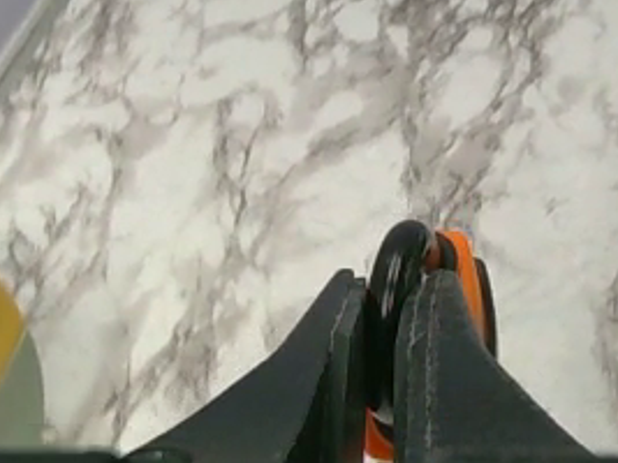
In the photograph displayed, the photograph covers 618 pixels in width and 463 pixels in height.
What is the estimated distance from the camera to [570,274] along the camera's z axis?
1.838 feet

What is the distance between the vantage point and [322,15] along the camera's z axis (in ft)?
2.488

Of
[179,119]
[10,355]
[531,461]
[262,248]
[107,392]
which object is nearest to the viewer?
[531,461]

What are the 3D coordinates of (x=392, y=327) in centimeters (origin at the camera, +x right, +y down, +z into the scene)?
(1.1, 1.2, 11.5)

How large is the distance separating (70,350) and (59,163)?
0.552ft

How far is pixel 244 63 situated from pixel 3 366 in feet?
1.121

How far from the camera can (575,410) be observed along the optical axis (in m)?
0.507

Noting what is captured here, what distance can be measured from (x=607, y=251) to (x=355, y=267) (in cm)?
16.4

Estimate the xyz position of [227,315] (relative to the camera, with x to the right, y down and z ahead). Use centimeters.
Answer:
(-5.0, 5.3, 59.5)

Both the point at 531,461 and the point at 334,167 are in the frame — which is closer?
the point at 531,461

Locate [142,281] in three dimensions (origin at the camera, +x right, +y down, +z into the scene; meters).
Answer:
(-0.108, 0.032, 0.626)

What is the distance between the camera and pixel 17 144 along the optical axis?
0.730m

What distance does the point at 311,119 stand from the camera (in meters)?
0.688

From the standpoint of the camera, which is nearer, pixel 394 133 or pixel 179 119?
pixel 394 133

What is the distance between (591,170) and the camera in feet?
1.991

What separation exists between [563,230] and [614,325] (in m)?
0.077

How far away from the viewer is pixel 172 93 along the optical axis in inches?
28.84

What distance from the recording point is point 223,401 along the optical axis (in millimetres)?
95

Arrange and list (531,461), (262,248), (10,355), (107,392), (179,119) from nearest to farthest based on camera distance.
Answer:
(531,461)
(10,355)
(107,392)
(262,248)
(179,119)

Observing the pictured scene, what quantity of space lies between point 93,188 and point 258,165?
121mm

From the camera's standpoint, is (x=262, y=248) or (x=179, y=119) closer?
(x=262, y=248)

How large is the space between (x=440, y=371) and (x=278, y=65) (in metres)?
0.649

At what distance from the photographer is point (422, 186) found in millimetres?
627
